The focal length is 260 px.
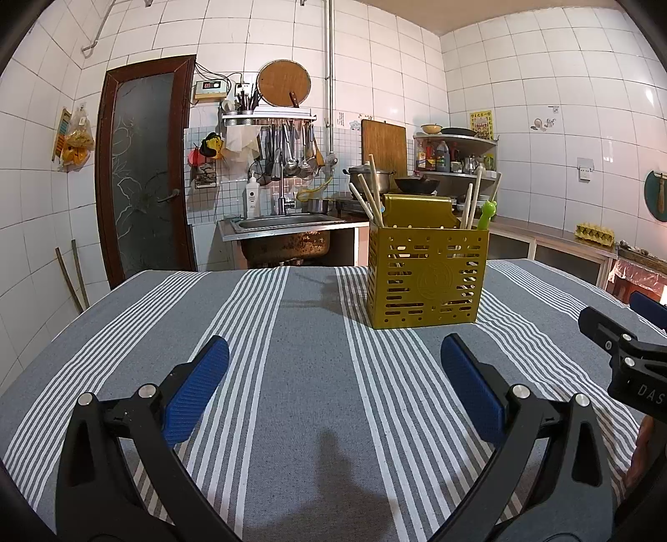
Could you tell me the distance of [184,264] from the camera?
1432 millimetres

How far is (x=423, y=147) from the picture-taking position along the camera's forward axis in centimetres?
196.3

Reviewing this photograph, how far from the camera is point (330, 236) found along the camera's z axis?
1.392 m

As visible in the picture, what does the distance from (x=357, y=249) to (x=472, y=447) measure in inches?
45.94

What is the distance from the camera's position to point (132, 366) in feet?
0.682

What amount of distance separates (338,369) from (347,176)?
5.420ft

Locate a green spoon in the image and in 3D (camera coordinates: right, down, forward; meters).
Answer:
(486, 213), at (0.190, -0.065, 0.276)

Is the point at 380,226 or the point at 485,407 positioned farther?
the point at 380,226

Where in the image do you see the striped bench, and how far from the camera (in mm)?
(317, 375), 235 mm

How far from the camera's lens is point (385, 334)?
0.308 m

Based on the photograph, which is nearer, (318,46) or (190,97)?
(190,97)

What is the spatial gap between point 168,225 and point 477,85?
9.098ft

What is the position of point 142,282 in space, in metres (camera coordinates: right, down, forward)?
(-0.401, 0.036, 0.432)

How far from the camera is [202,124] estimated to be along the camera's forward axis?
1.239 meters

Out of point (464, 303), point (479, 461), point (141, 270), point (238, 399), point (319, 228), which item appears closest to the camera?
point (479, 461)

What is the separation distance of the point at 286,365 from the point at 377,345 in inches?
4.16

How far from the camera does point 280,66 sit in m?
1.310

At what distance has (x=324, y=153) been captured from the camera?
5.439 ft

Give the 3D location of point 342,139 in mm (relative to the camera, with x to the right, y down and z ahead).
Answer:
(63, -897, 1673)

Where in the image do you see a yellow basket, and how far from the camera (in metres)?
(427, 282), 0.304 metres
